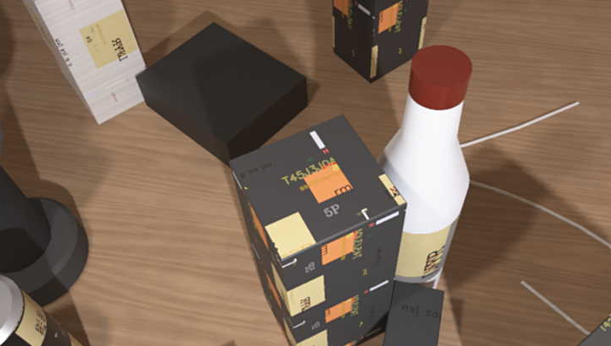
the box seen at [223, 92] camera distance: 54.6 cm
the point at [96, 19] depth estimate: 50.9 cm
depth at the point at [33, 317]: 34.0 cm
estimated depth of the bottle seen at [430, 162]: 32.1 cm
